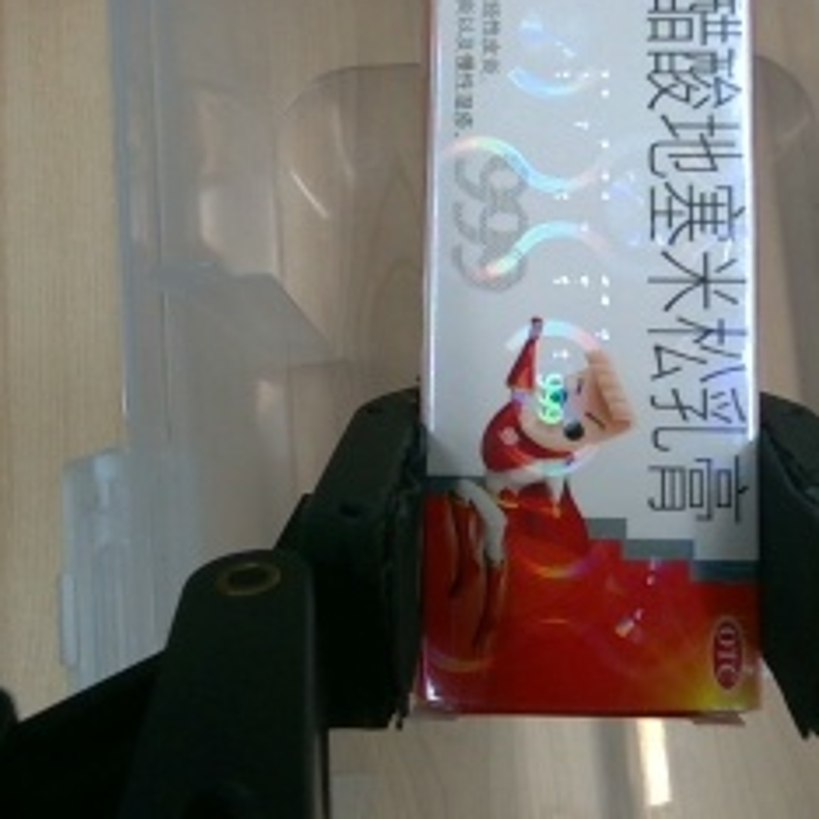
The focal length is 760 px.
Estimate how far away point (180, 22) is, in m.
0.231
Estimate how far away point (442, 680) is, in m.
0.091
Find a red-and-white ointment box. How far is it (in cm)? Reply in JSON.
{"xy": [589, 369], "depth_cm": 9.4}
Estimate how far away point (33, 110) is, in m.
0.225
